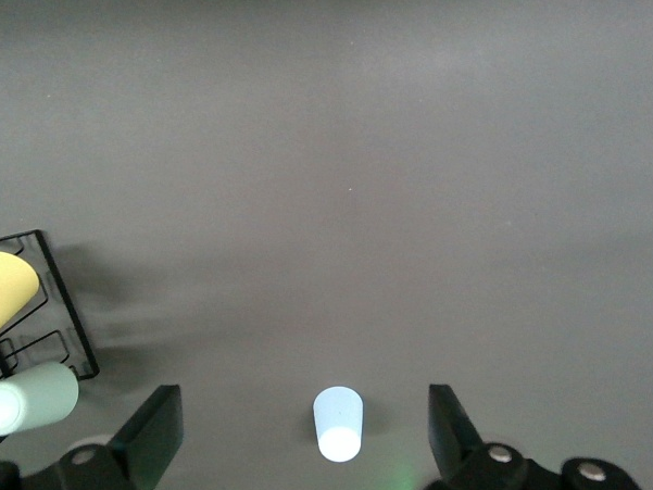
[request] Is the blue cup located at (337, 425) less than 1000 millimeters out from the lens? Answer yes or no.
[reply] yes
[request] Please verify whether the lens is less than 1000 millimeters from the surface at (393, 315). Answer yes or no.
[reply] yes
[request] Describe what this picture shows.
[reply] A robot gripper's dark fingers are above a plain grey surface with a pale blue cup-like object between them, and a black wire rack with a yellow and a pale green cup-like object at the left.
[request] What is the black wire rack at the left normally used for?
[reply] It is normally used for holding or drying things such as cups and dishes.
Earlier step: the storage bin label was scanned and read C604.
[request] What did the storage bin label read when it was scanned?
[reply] The storage bin label read C604.
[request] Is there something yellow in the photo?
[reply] Yes, there is something yellow at the left edge.
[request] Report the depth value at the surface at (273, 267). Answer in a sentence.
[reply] The range from the camera to the surface at (273, 267) is 574 millimeters.
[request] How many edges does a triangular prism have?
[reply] Nine edges
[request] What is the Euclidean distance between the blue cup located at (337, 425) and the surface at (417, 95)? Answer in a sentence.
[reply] A string stretched from the blue cup located at (337, 425) to the surface at (417, 95) would measure 432 millimeters.
